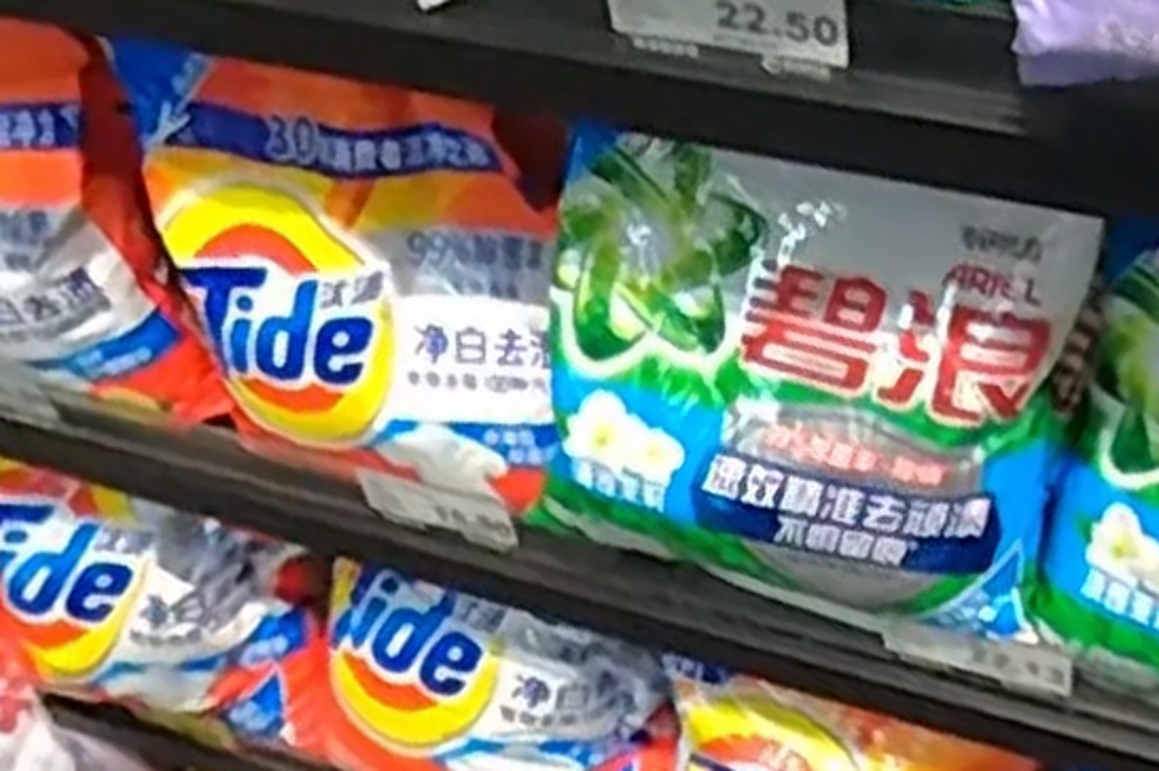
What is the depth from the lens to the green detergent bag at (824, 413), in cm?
70.2
